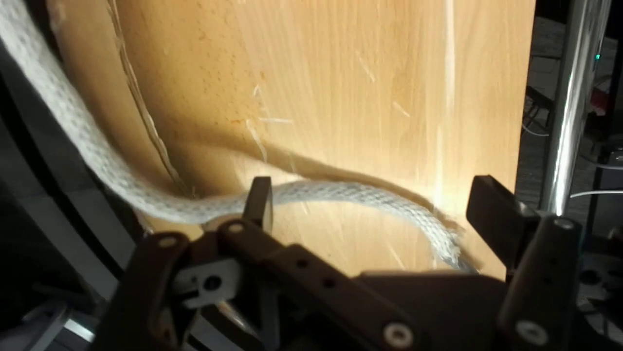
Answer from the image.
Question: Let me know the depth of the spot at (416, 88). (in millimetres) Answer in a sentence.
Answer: Looking through the camera, the spot at (416, 88) is about 288 mm away.

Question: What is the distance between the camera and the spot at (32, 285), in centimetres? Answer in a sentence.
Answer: The camera sees the spot at (32, 285) at a depth of 154 cm.

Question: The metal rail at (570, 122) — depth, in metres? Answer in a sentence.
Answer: The metal rail at (570, 122) sits 0.35 m from the camera.

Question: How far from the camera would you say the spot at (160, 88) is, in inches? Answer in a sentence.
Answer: In this image, the depth of the spot at (160, 88) is roughly 11 in.

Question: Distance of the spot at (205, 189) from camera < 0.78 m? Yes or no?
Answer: Yes

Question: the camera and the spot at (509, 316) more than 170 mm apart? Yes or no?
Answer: No

